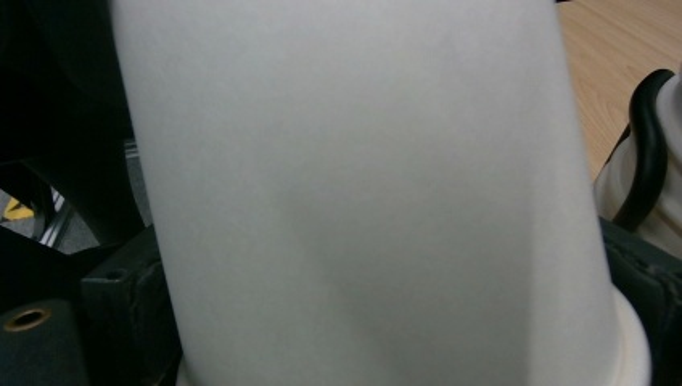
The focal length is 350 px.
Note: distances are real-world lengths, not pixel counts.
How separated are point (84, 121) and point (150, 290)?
343mm

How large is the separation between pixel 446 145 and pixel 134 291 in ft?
0.19

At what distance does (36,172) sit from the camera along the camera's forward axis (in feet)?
1.19

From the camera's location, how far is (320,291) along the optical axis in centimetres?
5.7

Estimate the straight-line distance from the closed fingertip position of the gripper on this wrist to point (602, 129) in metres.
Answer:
0.28

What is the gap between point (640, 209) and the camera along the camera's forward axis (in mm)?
101

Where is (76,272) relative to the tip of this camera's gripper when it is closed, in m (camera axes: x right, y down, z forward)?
(-0.190, 0.049, 0.126)

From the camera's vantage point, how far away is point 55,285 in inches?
8.62

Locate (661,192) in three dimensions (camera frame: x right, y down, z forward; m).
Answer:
(0.091, 0.000, 0.099)

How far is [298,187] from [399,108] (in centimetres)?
2.0

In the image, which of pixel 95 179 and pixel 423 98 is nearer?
pixel 423 98

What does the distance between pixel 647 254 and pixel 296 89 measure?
7.2 centimetres

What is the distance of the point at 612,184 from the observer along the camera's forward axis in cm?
12.5

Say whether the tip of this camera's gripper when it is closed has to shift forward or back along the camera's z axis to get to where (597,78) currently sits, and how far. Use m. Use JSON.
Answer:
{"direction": "forward", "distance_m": 0.224}

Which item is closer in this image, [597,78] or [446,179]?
[446,179]

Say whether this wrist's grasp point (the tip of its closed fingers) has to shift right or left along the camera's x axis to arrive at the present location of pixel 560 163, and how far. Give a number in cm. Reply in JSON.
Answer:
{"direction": "right", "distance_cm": 2.8}

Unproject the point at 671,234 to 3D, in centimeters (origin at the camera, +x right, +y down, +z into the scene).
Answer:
(9.4, 1.2, 9.9)

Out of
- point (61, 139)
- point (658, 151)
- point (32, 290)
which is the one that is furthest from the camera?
point (61, 139)

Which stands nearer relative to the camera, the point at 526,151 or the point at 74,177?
the point at 526,151

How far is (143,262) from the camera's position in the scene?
0.06 meters

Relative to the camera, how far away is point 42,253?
0.24 m

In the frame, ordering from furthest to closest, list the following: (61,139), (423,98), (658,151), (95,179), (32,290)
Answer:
(95,179) → (61,139) → (32,290) → (658,151) → (423,98)

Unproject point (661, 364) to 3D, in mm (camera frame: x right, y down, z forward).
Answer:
(57, 30, 61)

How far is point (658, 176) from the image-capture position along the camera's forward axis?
0.10 meters

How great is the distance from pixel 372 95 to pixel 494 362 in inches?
1.90

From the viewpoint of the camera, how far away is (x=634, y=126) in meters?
0.11

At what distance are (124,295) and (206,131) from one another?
0.03 m
